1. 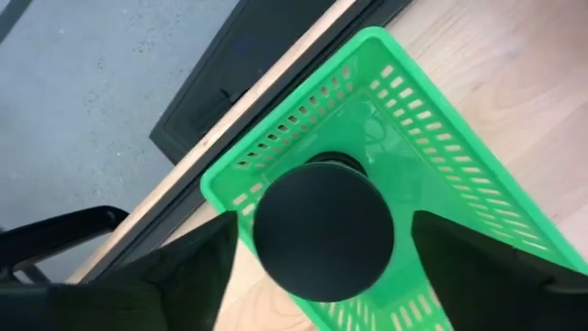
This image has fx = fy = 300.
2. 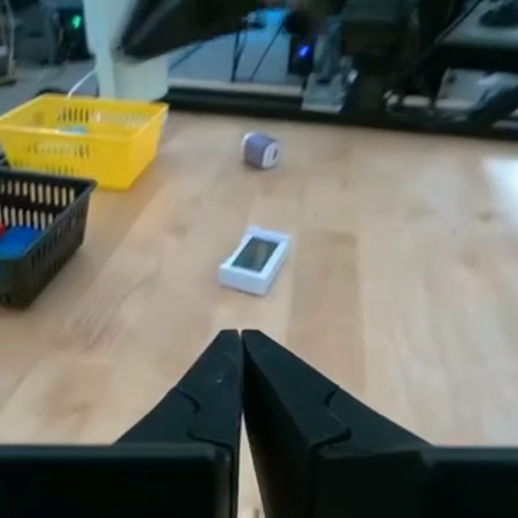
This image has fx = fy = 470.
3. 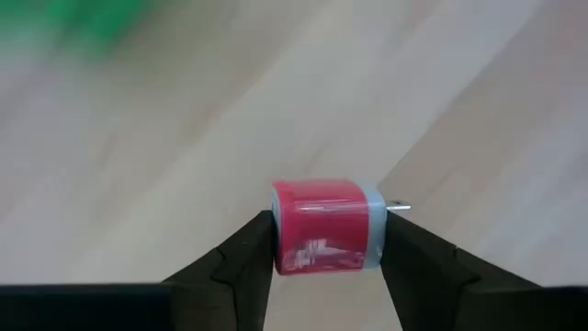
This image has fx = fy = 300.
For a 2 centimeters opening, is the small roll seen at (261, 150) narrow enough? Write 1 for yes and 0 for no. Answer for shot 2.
0
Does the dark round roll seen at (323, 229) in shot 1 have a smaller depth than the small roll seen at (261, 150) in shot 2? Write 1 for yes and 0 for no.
1
